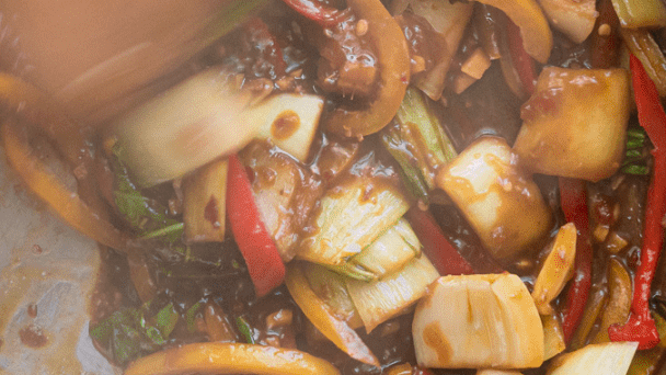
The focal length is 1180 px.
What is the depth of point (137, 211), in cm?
32.1
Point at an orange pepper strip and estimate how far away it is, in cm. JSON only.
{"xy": [226, 363], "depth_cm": 31.3}
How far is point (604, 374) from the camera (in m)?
0.303
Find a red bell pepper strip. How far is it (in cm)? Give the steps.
Location: (651, 212)
Edges: (641, 63), (641, 347)
Size in the image = 347 - 63 = 284 px
Physical size: about 7.3 cm
Distance = focal length * physical size / size in the image = 1180 * 7.3 / 284 = 30.3 cm
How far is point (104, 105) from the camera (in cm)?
31.7
